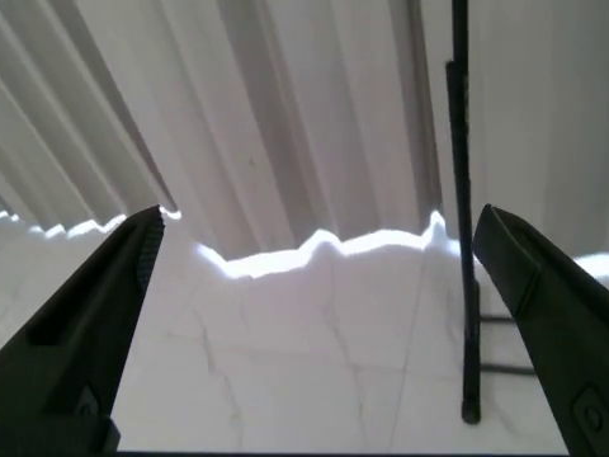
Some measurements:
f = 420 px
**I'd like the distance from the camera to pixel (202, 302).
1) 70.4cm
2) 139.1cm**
2)

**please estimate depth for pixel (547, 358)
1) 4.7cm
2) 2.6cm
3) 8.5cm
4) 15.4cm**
4)

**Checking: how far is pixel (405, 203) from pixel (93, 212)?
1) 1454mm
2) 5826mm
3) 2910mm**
1)

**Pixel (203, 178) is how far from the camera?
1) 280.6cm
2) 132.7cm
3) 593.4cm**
2)

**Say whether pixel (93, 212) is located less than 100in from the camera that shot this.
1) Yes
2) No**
1)

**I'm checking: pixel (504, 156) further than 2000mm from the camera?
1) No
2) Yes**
1)

